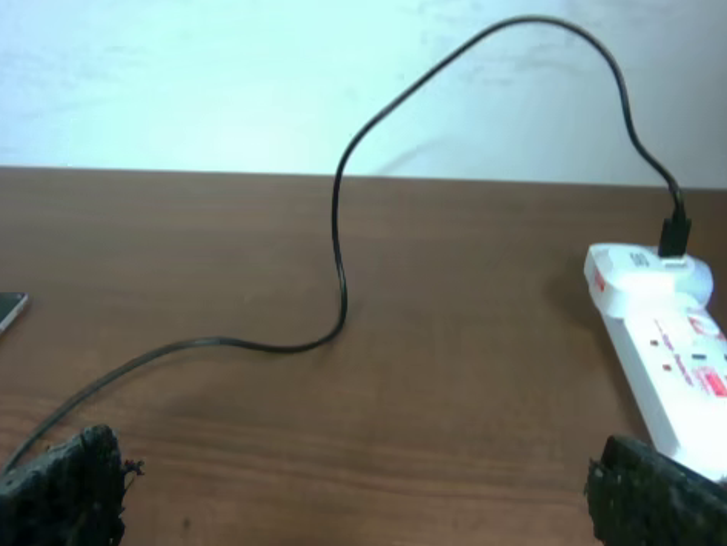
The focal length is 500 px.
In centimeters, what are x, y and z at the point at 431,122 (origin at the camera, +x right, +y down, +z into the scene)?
(7.7, -17.0, 56.3)

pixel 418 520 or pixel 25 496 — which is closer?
pixel 25 496

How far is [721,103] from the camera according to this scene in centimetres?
51.8

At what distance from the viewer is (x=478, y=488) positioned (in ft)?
0.849

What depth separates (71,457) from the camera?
8.0cm

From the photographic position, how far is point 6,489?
68 millimetres

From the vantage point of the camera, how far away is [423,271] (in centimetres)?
43.2

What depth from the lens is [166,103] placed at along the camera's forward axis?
1.919 feet

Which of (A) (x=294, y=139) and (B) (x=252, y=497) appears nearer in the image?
(B) (x=252, y=497)

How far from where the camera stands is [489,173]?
58.9 centimetres

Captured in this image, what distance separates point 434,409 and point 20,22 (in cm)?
61.3

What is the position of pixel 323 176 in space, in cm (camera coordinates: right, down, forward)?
(-4.8, -11.8, 60.9)

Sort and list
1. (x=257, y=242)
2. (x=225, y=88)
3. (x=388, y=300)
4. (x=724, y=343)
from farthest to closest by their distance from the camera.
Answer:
1. (x=225, y=88)
2. (x=257, y=242)
3. (x=388, y=300)
4. (x=724, y=343)

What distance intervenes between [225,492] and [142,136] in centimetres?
49.3

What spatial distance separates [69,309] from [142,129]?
0.977 ft

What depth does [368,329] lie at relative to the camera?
0.367 metres

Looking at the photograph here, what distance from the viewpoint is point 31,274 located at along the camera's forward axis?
1.425ft

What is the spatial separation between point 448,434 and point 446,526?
0.056 metres

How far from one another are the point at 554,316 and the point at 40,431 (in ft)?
1.153

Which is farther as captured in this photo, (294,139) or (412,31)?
(294,139)

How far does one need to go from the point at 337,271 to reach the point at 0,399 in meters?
0.253

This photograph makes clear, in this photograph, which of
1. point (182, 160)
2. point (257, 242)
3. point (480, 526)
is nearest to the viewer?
point (480, 526)

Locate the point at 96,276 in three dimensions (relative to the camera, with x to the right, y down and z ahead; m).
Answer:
(-0.232, 0.003, 0.431)
